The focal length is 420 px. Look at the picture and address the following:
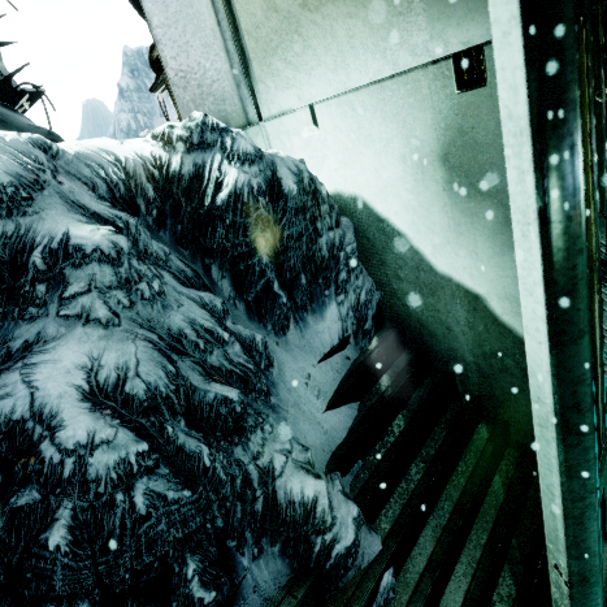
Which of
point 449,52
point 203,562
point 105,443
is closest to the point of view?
point 105,443

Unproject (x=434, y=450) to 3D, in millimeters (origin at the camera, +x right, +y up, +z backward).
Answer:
(739, -820, -2339)

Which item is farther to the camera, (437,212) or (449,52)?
(437,212)

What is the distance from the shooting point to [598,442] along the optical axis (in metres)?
2.27

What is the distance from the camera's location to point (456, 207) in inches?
85.8

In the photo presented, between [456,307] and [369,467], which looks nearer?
[369,467]

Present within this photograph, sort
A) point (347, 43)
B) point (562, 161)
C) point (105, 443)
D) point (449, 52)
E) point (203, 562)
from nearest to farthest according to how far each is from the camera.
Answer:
1. point (562, 161)
2. point (105, 443)
3. point (203, 562)
4. point (449, 52)
5. point (347, 43)

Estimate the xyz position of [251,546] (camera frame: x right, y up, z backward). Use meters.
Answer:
(-0.20, -0.95, -1.68)

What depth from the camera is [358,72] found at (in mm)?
2188

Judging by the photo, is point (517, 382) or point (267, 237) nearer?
point (267, 237)

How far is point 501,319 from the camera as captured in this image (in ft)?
7.57

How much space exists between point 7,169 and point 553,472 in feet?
5.71

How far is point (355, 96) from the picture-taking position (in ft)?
7.42

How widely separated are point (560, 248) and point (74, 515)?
4.43ft

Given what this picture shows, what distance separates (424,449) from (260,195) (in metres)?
1.66

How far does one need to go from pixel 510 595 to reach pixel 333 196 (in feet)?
7.62

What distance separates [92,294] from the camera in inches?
54.4

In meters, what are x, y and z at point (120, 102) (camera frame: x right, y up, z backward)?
(-12.31, 13.61, -27.99)

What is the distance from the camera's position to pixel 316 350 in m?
2.41

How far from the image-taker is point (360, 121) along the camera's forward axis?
90.8 inches

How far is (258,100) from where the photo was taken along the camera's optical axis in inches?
107

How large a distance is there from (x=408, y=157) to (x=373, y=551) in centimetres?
195

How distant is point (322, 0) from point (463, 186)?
123cm
